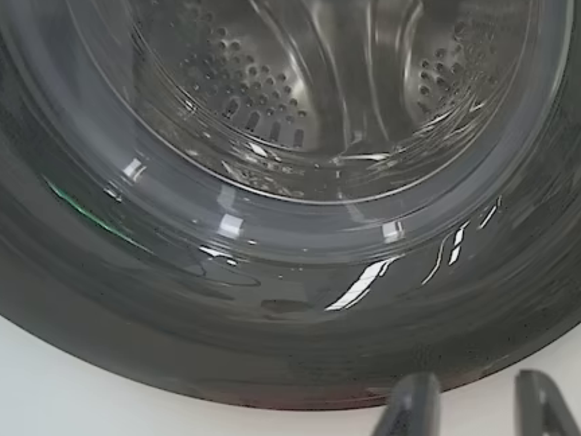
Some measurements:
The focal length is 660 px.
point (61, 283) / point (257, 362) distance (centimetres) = 12.5
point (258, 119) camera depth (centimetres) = 44.1
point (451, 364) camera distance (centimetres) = 43.0
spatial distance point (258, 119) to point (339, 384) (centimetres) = 18.1
